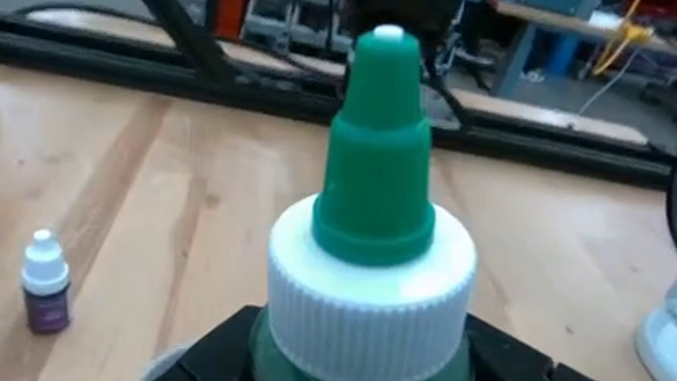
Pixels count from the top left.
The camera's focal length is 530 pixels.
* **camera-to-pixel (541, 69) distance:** 11.9 ft.
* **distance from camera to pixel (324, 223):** 0.2 ft.
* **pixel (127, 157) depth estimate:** 1.2 ft.
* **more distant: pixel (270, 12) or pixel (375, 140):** Pixel (270, 12).
